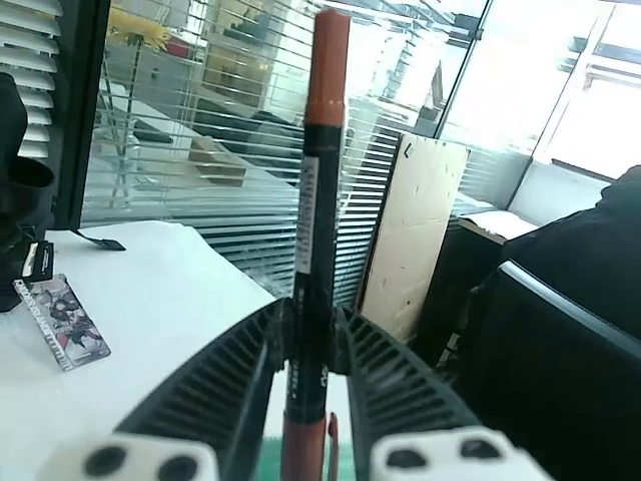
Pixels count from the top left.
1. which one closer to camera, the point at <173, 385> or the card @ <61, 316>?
the point at <173, 385>
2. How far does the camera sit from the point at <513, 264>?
49.7 centimetres
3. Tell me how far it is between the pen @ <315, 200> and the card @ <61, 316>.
40.5 centimetres
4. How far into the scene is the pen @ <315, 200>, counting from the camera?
12.4 centimetres
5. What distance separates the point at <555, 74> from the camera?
179.7 centimetres
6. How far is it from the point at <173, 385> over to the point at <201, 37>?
73.6 centimetres
